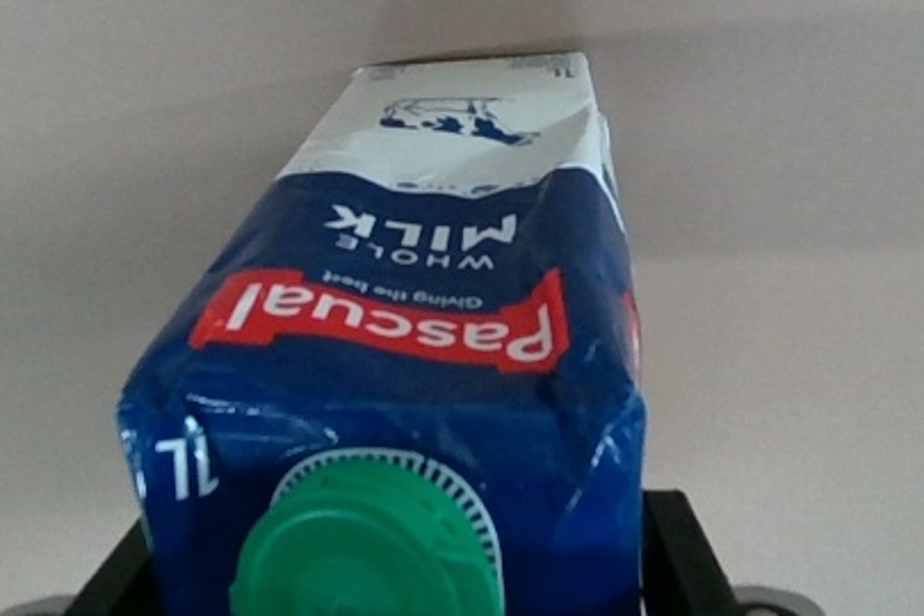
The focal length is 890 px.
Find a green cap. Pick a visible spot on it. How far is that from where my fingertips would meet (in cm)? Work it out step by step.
Where the fingertips would meet: pixel (422, 516), depth ≈ 16.4 cm
Green cap: pixel (368, 598), depth ≈ 10.0 cm
Forward = object depth - fingertip depth = 10.0 - 16.4 = -6.4 cm
Right of the fingertips ≈ -0.2 cm
Down from the fingertips ≈ -1.4 cm
Distance = √(forward² + right² + down²) = √((-6.4)² + (-0.2)² + (-1.4)²) = 6.6 cm
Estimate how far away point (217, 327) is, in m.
0.11
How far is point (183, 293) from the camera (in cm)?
33.3
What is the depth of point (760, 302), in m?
0.31
